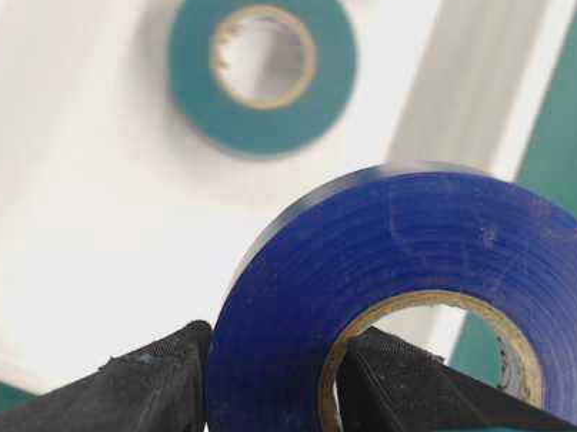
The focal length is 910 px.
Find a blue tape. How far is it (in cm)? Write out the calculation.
Location: (243, 127)
Edges: (170, 65), (354, 65)
Size in the image = 354 − 170 = 184 px
True size ≈ 6.7 cm
Depth = focal length × true size / size in the image = 910 × 6.7 / 184 = 33.1 cm
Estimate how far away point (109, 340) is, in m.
0.348
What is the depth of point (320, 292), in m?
0.144
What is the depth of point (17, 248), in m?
0.345
